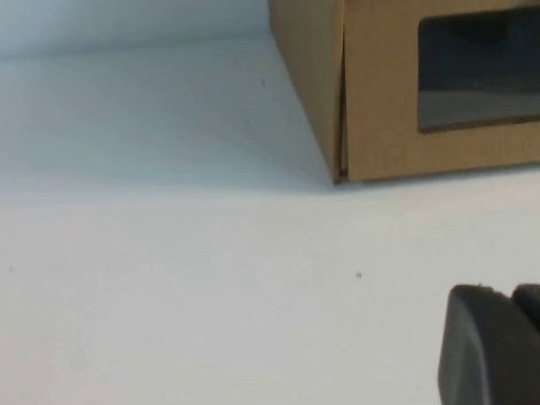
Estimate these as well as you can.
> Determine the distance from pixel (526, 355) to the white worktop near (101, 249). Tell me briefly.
approx 0.29 metres
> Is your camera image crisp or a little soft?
A little soft
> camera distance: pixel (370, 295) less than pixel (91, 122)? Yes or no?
Yes
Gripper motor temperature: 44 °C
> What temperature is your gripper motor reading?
44 °C
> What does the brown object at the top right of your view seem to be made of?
It seems to be made of cardboard.
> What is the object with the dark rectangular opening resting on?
It is resting on a white surface.
